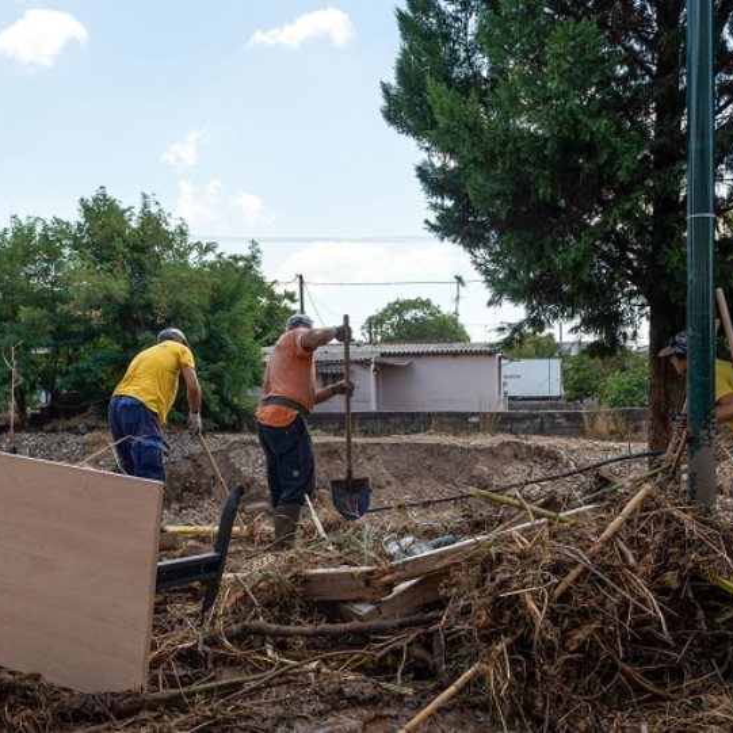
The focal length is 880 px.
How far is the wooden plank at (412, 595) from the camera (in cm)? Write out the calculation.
Edges: (377, 607), (443, 582)
Real size ≈ 32.7 cm
Apparent size = √((443 − 377)² + (607 − 582)²) = 71 px
Depth = focal length × real size / apparent size = 880 × 32.7 / 71 = 405.3 cm
